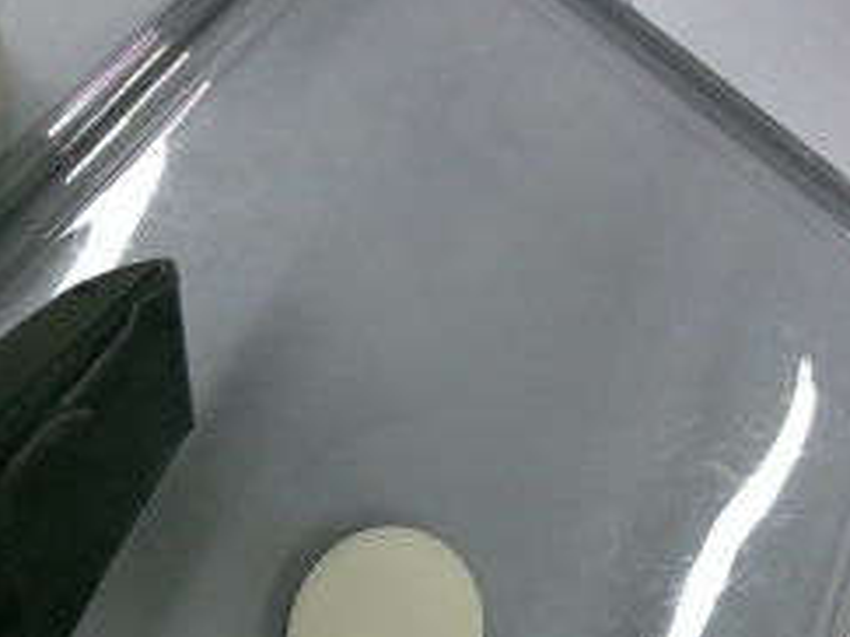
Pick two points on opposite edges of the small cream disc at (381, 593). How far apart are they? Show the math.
Physical size ≈ 3.2 cm
Opposite edges: (299, 593), (477, 593)
Size in pixels = 477 − 299 = 178 px
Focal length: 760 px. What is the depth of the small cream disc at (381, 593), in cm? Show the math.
Distance from the camera = focal length × physical size / size in pixels = 760 × 3.2 / 178 = 13.7 cm
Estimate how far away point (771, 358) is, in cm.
18.1
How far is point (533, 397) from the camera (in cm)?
15.9
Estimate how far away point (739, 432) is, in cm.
17.3
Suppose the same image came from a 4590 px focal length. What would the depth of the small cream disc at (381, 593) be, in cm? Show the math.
Distance from the camera = focal length × physical size / size in pixels = 4590 × 3.2 / 178 = 82.5 cm
